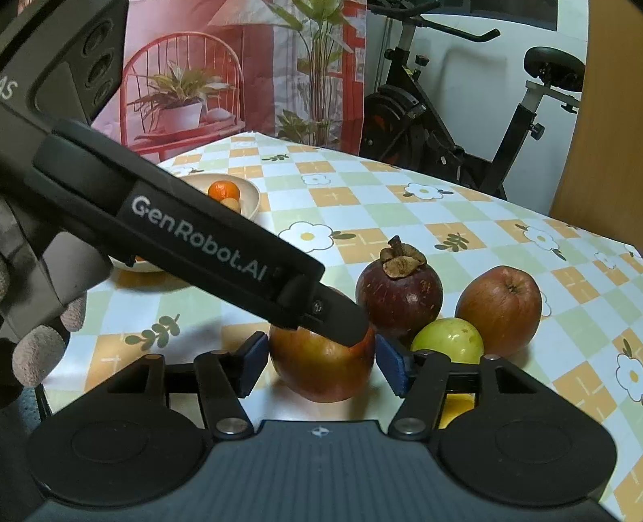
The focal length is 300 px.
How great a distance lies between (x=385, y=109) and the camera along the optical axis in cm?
111.9

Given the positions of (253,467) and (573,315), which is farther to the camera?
(573,315)

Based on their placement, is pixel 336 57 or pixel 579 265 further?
pixel 336 57

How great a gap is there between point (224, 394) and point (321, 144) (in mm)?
1155

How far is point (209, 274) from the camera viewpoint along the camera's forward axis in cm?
6.6

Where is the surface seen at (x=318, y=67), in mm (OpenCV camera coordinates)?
(-8, -696, 929)

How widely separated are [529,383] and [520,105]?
3.088ft

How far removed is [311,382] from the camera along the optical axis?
0.121 m

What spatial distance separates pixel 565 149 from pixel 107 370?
1295 millimetres

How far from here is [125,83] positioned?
630mm

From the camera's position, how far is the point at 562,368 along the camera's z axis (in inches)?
6.56

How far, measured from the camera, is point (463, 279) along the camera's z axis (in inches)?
9.91

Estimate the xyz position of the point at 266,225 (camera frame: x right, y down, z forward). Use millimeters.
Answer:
(-58, -38, 316)

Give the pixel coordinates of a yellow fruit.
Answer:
(456, 407)

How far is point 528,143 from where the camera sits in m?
0.900

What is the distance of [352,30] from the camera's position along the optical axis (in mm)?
886

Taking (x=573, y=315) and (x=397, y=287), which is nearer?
(x=397, y=287)

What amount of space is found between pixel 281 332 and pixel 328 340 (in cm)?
2.2
